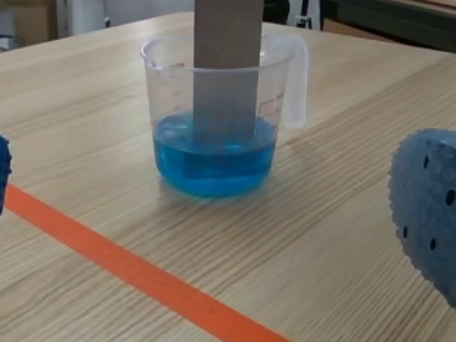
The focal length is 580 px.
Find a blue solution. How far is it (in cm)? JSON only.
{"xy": [217, 167], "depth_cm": 35.1}
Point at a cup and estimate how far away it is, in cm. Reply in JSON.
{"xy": [217, 121], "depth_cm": 33.5}
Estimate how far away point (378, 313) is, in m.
0.263
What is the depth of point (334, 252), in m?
0.309
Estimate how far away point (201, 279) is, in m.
0.288
